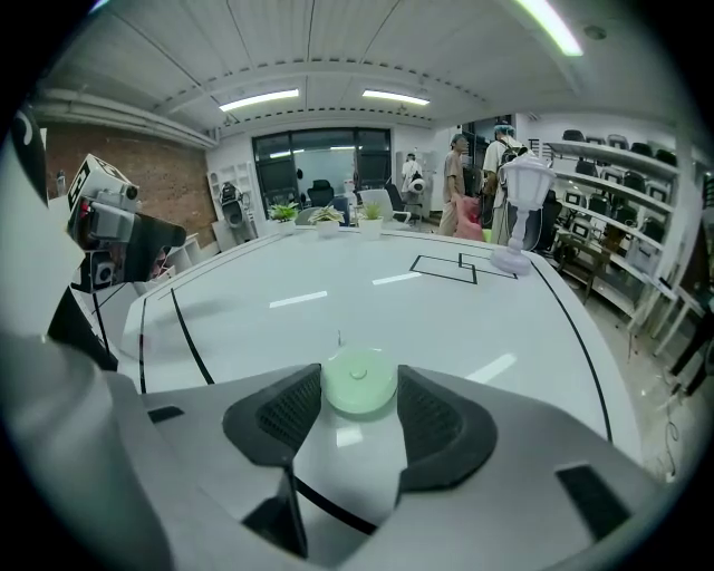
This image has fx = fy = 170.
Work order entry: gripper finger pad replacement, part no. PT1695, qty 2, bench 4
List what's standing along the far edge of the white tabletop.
Three small potted plants and a white lantern-style lamp

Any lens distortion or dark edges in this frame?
Yes, it's a strong fisheye view with the corners blacked out.

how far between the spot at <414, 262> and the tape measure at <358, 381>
0.21 m

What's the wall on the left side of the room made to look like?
It has a reddish-brown brick pattern.

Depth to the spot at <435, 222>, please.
3.98 m

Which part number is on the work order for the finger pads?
The work order lists part number PT1695.

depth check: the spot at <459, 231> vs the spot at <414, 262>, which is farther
the spot at <459, 231>

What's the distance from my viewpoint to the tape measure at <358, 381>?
0.10 m

